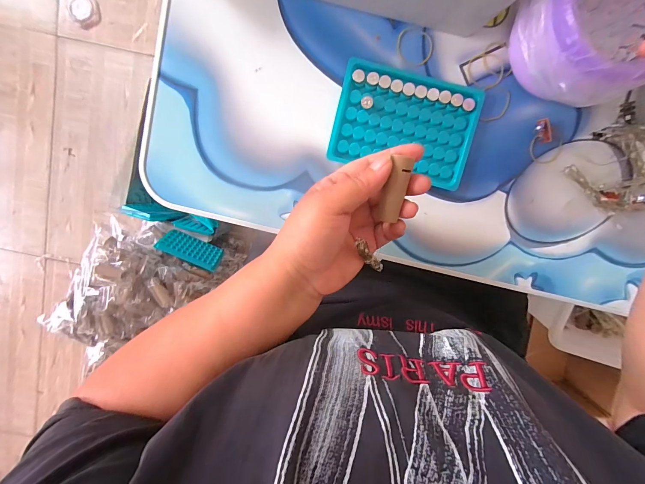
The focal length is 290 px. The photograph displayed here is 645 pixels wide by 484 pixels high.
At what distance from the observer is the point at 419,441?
161mm

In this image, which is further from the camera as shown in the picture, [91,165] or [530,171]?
[91,165]

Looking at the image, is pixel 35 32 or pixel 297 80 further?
pixel 35 32

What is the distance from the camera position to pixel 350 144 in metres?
0.28

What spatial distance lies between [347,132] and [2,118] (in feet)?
3.75

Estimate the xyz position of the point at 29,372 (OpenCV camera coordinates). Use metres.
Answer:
(-0.885, 0.396, 0.878)

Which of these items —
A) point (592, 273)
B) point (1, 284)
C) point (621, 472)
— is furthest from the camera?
point (1, 284)

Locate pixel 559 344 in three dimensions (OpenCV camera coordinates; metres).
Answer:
(0.378, 0.164, 0.464)

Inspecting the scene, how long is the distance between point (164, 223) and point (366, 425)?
0.67 meters

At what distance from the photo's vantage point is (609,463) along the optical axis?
17.0 centimetres

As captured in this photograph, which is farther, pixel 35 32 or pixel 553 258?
pixel 35 32

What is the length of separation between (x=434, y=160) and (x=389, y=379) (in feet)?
0.68

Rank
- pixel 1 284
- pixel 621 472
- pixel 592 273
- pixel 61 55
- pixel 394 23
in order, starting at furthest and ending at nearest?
pixel 1 284 → pixel 61 55 → pixel 592 273 → pixel 394 23 → pixel 621 472

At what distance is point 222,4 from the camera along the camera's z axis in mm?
272

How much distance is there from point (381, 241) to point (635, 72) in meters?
0.20

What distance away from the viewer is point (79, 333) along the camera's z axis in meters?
0.56

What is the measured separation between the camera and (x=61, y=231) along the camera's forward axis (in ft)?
2.73

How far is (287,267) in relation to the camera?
20.5cm

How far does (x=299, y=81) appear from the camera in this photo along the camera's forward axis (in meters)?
0.28

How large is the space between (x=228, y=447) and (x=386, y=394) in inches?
3.70

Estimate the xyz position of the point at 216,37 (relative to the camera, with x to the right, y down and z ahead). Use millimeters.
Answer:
(-101, -193, 275)

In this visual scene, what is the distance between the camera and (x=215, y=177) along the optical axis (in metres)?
0.29

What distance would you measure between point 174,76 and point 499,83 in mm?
311
